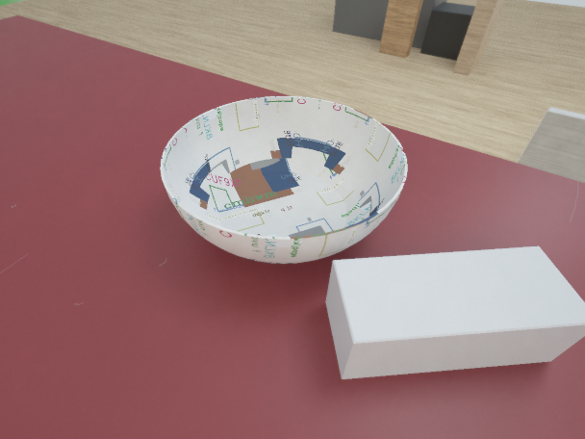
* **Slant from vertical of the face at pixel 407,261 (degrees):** 90°
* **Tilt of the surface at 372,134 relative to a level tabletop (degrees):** 80°
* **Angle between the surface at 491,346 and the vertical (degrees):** 0°
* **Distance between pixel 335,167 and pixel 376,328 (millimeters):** 176mm
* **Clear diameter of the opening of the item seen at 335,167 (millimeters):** 168mm
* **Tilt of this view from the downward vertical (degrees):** 45°
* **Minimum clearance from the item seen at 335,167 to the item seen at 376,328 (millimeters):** 8mm
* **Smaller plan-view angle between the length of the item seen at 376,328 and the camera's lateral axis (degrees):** 6°
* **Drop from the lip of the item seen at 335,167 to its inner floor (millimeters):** 57mm
